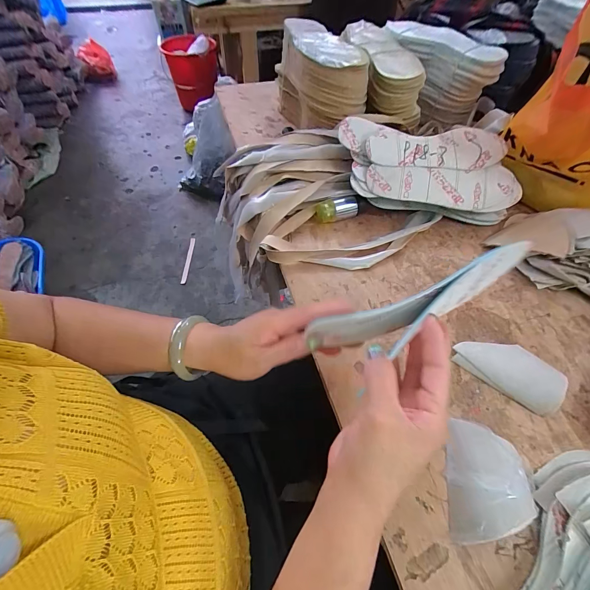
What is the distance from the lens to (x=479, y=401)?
1.124ft

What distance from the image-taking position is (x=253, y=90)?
2.520 feet

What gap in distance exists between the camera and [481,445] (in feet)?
1.01

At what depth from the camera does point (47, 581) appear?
0.15 meters

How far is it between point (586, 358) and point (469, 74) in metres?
0.53

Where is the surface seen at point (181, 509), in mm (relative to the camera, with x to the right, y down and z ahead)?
(-93, 175, 255)

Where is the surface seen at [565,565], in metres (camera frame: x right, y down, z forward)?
(0.216, 0.216, 0.248)

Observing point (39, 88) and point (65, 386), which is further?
point (39, 88)

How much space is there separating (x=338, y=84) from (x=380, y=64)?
0.379 ft

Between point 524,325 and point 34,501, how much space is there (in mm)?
501

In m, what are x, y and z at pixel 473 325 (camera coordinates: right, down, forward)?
(0.227, 0.039, 0.398)

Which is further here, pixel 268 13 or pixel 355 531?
pixel 268 13

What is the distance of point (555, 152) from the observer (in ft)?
1.41

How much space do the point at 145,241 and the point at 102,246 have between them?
0.20 metres

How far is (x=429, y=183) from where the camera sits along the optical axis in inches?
18.20

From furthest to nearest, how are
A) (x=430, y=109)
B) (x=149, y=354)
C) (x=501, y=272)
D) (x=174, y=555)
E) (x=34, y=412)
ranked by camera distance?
1. (x=430, y=109)
2. (x=149, y=354)
3. (x=501, y=272)
4. (x=174, y=555)
5. (x=34, y=412)

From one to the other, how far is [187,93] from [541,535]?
2.72 m

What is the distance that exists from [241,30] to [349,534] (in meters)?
1.67

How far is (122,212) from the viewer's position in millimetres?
1569

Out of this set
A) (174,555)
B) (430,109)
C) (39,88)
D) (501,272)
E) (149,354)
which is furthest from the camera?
(39,88)

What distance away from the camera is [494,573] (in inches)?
10.22

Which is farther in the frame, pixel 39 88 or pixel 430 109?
pixel 39 88

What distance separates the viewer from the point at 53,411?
0.629 ft
